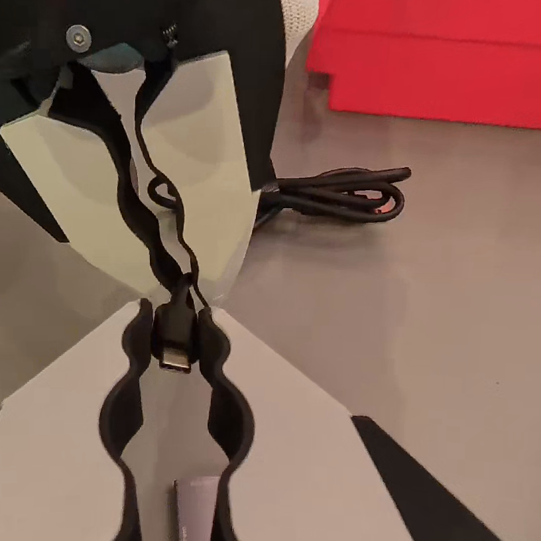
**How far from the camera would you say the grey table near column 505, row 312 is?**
approx. 28.1 centimeters

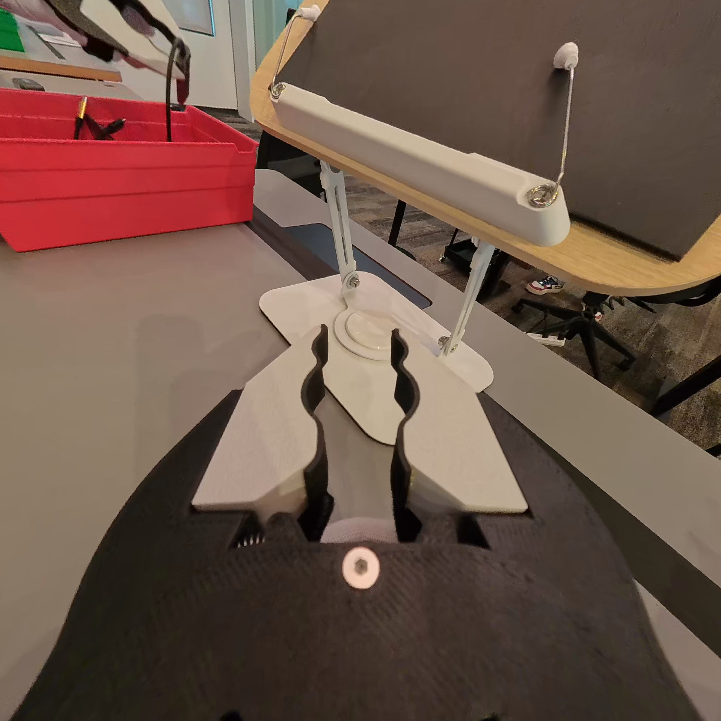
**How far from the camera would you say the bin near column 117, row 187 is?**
approx. 32.8 centimeters

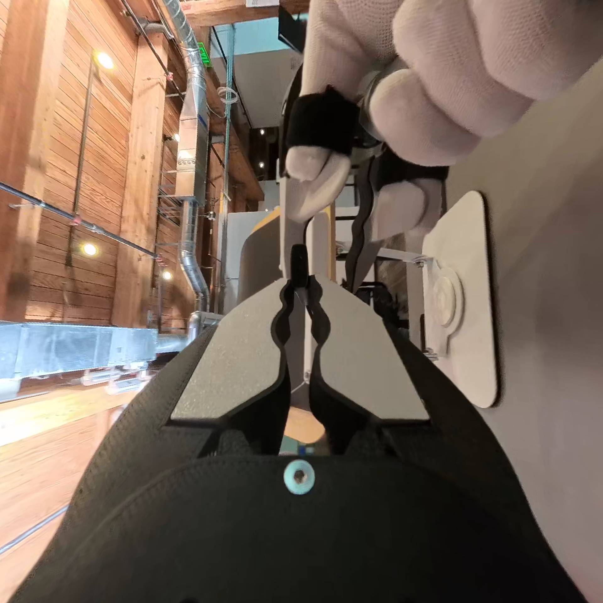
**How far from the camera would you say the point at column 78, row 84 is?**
approx. 263.0 centimeters

